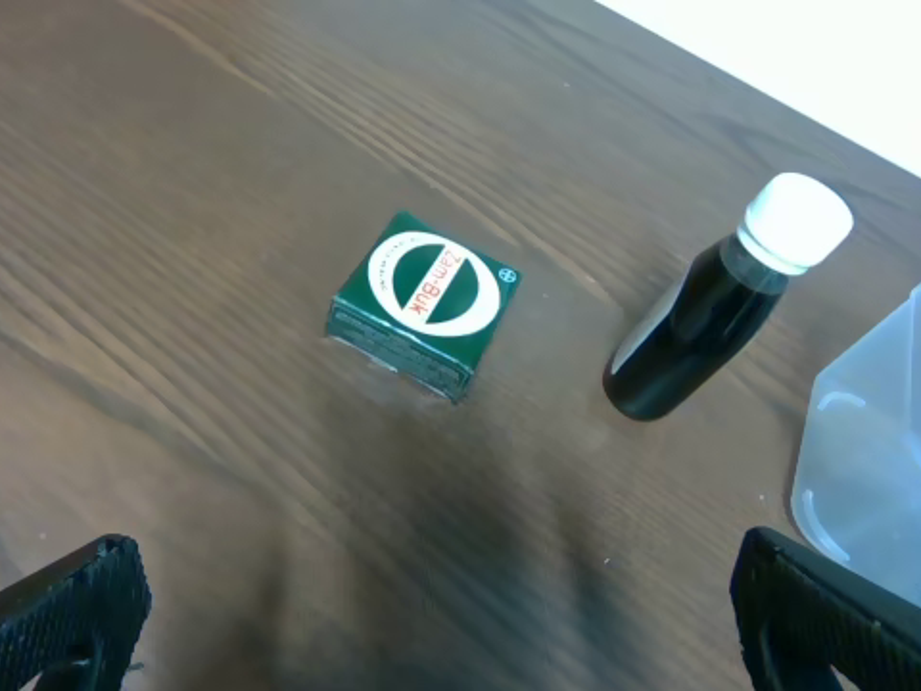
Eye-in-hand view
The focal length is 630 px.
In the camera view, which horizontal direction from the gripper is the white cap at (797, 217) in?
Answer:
right
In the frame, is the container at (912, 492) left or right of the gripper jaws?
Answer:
right
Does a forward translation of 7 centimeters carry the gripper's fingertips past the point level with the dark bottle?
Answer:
no
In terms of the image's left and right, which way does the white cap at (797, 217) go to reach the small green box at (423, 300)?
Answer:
left
